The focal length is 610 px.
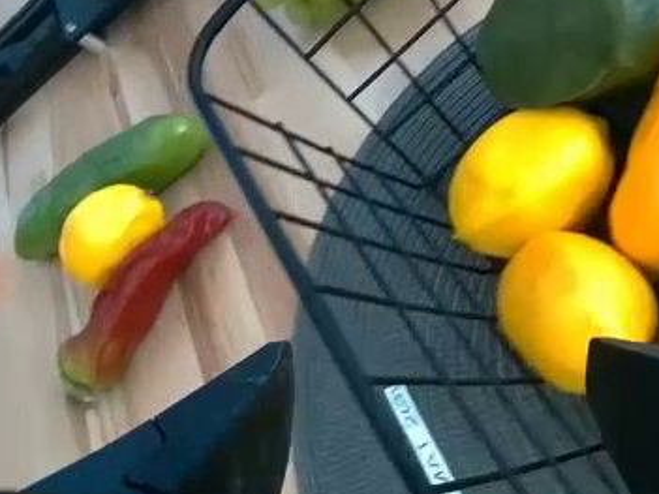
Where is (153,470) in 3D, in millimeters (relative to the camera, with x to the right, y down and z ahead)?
(-18, 23, 64)

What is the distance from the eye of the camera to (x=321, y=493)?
0.892 feet

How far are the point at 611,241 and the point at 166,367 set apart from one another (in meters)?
0.243

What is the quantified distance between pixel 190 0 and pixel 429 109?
0.227 m

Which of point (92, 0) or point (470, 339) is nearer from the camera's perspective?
point (470, 339)

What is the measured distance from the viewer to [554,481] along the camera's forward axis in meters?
0.222

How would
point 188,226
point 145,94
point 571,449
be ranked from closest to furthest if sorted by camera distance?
point 571,449 < point 188,226 < point 145,94

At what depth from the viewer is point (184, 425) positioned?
0.242ft

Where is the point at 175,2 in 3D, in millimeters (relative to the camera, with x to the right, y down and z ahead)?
(-109, -175, 452)

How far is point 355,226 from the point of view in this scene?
307 mm

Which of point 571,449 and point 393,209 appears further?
point 393,209

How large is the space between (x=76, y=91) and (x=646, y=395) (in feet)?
1.611

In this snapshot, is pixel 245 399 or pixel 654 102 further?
pixel 654 102

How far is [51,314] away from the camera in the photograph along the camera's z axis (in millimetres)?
417

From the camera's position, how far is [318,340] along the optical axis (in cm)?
29.7

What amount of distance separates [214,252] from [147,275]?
0.125 ft

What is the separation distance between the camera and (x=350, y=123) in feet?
1.084

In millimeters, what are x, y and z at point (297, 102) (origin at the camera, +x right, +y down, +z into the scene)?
(-17, -83, 355)

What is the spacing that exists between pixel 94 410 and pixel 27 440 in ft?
0.201

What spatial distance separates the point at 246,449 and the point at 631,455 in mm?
56

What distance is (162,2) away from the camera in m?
0.461

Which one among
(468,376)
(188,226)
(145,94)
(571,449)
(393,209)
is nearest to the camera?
(571,449)

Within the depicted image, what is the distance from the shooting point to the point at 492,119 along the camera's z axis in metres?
0.283
